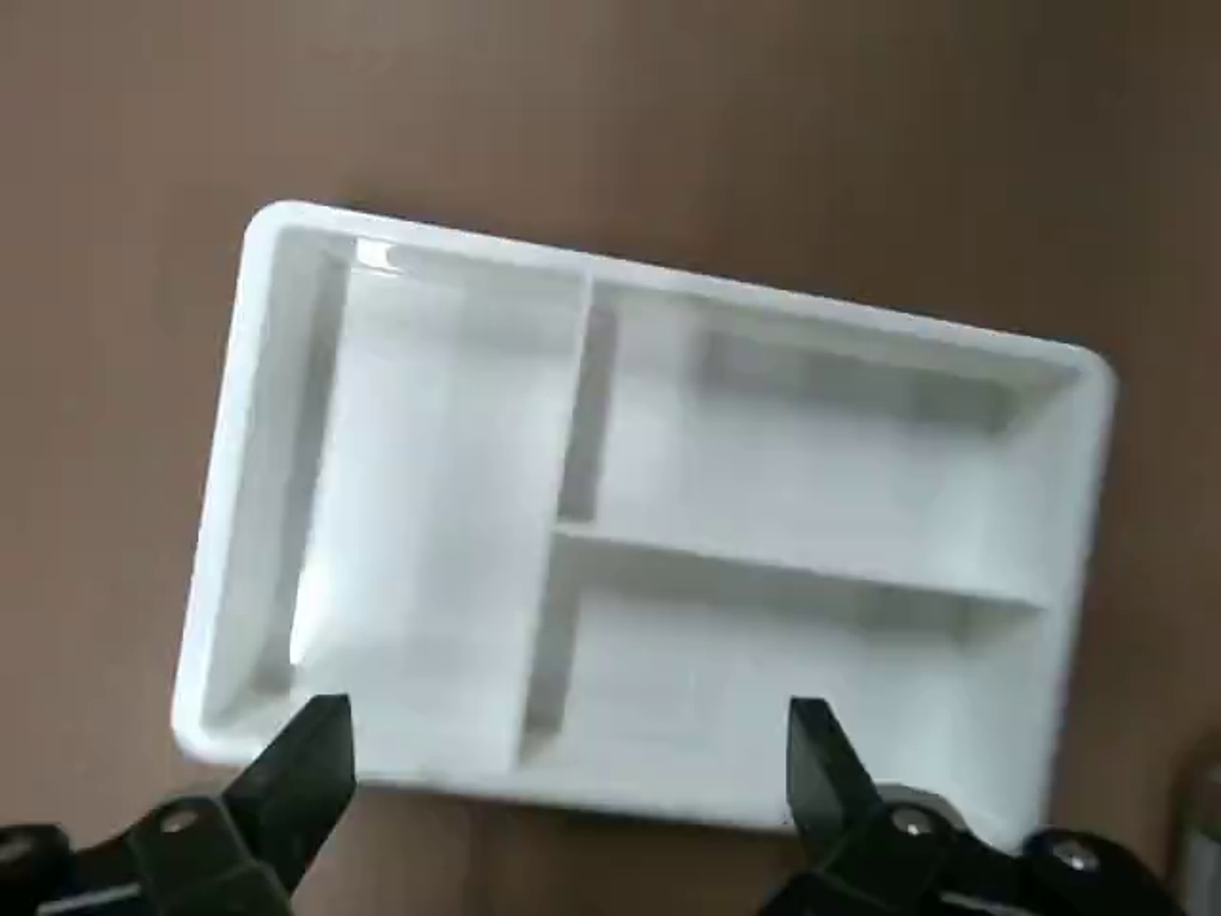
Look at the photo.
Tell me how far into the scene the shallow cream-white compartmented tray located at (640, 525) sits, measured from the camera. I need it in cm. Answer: It's 22.8 cm away.
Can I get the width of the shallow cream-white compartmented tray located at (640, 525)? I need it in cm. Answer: It measures about 14.6 cm.
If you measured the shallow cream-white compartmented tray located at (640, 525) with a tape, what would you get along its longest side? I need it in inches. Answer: About 9.3 in, I think.
